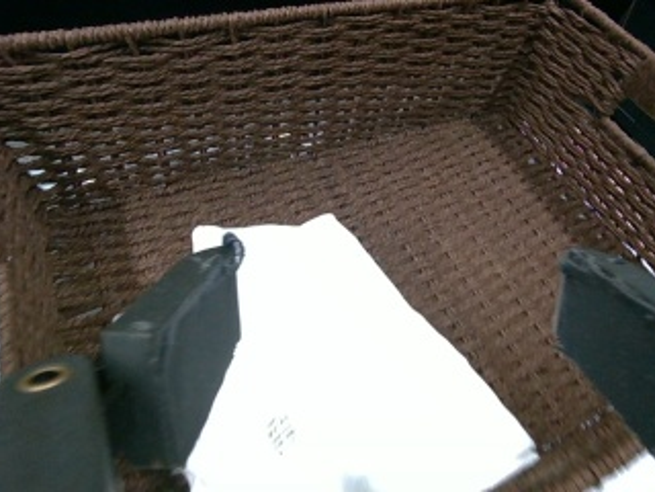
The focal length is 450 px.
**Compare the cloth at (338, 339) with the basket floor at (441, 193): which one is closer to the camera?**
The cloth.

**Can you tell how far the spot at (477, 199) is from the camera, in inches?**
13.1 inches.

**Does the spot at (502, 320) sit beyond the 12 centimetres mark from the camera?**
Yep.

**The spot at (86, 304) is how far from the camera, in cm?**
26.4 centimetres.

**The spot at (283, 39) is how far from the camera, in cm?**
26.3 centimetres.

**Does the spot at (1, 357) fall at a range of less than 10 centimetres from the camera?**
Nope.

